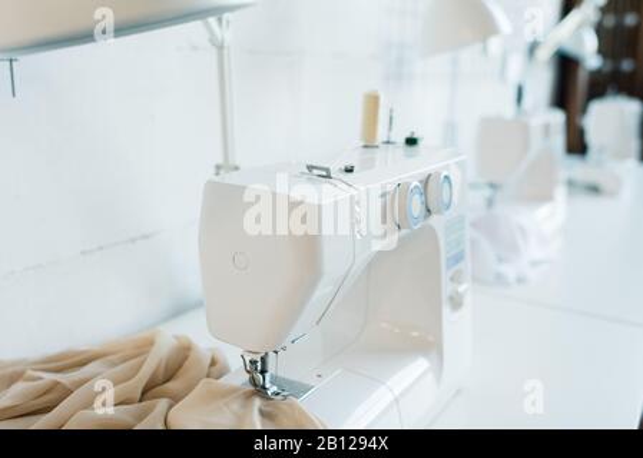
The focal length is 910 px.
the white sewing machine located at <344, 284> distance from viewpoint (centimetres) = 88.0
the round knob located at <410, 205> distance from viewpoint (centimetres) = 91.1
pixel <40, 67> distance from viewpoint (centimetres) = 103.0
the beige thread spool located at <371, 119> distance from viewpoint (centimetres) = 104.1
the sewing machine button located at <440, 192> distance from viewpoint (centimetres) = 95.5
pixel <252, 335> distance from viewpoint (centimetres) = 83.1
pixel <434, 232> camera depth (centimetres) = 100.0
